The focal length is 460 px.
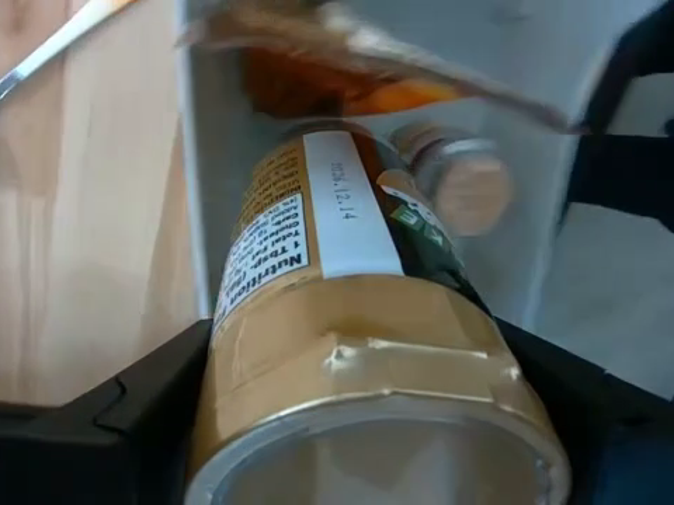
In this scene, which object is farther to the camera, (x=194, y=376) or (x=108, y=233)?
(x=108, y=233)

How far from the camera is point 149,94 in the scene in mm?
182

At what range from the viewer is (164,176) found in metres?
0.196

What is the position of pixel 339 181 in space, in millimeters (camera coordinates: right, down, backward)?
(0, -16, -104)

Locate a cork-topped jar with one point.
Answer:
(459, 174)

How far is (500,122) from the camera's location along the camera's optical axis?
0.744ft

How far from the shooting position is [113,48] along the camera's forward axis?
6.77 inches

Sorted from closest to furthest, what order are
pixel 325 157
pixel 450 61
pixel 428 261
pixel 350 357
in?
pixel 350 357, pixel 428 261, pixel 325 157, pixel 450 61

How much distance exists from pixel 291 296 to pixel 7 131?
169 millimetres

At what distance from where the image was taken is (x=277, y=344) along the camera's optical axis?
6.7cm

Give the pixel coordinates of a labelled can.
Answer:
(333, 352)

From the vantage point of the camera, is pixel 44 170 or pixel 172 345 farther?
pixel 44 170

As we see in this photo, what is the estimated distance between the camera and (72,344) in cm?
21.6

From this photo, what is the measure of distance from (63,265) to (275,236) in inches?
6.22

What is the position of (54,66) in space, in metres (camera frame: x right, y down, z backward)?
(-0.111, -0.073, -0.169)

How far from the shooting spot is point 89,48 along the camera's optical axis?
0.170 meters

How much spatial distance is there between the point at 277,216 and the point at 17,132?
14.6 cm

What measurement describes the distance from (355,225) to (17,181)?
168 millimetres

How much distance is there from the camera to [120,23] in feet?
0.555
